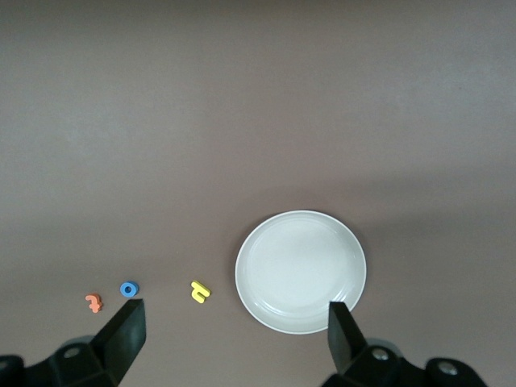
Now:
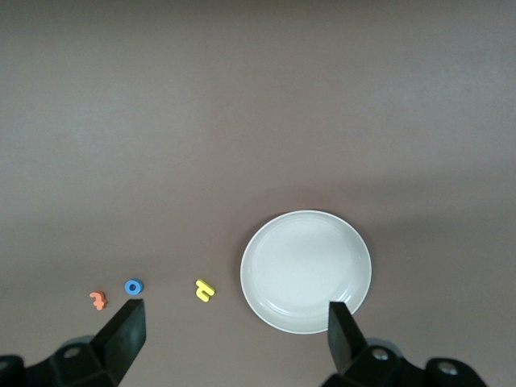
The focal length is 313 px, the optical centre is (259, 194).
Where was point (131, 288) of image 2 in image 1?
[127, 290]
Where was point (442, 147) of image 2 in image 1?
[435, 145]
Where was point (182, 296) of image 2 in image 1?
[178, 297]
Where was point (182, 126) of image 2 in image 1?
[175, 128]
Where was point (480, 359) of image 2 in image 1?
[477, 357]
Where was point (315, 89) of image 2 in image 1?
[307, 89]
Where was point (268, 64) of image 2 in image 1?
[260, 64]
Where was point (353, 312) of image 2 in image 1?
[350, 312]
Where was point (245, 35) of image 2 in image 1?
[236, 36]
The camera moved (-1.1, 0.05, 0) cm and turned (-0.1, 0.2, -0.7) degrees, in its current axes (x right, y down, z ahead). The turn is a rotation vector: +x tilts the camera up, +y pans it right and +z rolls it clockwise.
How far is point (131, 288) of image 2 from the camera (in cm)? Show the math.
Match in image 1: (127, 290)
Lens distortion: small
Corrected for the turn = (127, 290) rotated by (0.1, -0.2, 0.7) degrees = (125, 288)
Parallax in x = 125 − 131 = -6 px, too small to triangulate
Depth by eye ≈ 49.7 cm
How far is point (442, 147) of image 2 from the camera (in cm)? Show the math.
Match in image 1: (435, 145)
Lens distortion: small
Corrected for the turn = (435, 145) rotated by (0.1, -0.2, 0.7) degrees = (434, 147)
Parallax in x = 434 − 442 = -8 px, too small to triangulate
Depth by eye ≈ 46.2 cm
